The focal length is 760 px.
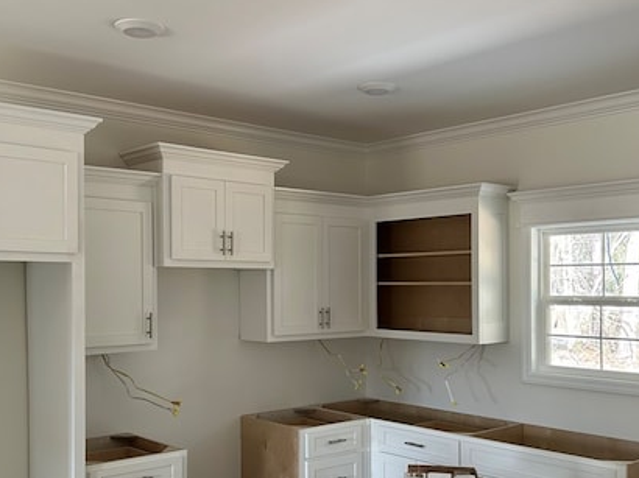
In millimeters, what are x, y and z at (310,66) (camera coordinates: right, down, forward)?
(-40, -787, 3525)

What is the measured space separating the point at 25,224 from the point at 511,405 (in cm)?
288

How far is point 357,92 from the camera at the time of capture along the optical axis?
3.98 metres

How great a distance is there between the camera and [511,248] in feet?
14.7

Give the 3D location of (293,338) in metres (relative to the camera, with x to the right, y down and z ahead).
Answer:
(-0.15, 0.60, 4.52)

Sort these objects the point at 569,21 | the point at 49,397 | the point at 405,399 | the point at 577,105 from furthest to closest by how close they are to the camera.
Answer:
1. the point at 405,399
2. the point at 577,105
3. the point at 49,397
4. the point at 569,21

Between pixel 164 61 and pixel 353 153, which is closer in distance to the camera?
pixel 164 61

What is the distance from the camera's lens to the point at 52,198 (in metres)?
3.19

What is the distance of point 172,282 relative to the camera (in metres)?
4.35

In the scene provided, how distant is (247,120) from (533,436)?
2495 mm

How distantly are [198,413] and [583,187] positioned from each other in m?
2.51

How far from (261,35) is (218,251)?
1349mm

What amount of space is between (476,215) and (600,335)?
3.10 feet

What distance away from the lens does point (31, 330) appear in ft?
12.1

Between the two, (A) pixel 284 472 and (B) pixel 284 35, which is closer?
(B) pixel 284 35

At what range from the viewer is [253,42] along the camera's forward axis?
319cm

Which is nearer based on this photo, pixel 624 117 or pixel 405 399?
pixel 624 117

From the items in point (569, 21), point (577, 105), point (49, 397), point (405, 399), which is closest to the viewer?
point (569, 21)

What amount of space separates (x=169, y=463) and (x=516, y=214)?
2395 millimetres

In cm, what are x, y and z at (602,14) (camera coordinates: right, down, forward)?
(104, -82, 287)

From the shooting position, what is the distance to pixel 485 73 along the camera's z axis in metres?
3.63

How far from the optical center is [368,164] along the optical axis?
17.8 ft

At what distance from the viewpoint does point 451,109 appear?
4329 mm
